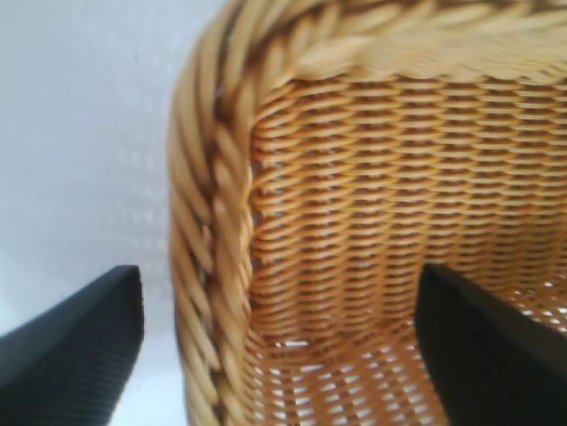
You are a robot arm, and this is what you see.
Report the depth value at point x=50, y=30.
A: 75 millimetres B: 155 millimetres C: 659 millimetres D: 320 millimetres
B
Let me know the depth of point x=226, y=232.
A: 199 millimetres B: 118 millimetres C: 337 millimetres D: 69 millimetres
B
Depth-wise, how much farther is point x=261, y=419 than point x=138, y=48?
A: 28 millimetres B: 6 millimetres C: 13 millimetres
A
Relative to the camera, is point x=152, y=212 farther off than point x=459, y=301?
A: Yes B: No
A
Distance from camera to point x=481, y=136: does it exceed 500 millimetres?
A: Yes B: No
B
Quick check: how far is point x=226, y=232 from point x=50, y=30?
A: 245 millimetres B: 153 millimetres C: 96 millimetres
C
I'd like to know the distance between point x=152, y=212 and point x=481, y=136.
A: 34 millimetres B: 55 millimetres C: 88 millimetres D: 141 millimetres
D
